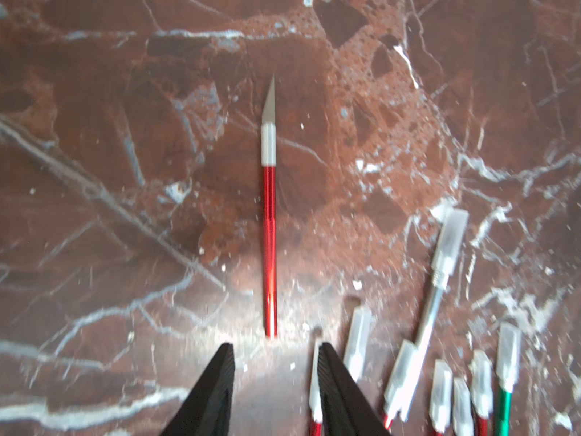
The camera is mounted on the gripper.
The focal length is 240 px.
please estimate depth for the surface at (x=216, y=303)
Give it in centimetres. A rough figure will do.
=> about 14 centimetres
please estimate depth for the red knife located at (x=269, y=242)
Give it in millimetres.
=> about 138 millimetres
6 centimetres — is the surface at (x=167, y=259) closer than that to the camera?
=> nope
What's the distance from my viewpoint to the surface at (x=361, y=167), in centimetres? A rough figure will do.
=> about 15 centimetres
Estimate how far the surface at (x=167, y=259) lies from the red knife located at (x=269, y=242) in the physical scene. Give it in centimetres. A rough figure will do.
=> about 6 centimetres
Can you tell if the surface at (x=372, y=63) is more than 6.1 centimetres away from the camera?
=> yep
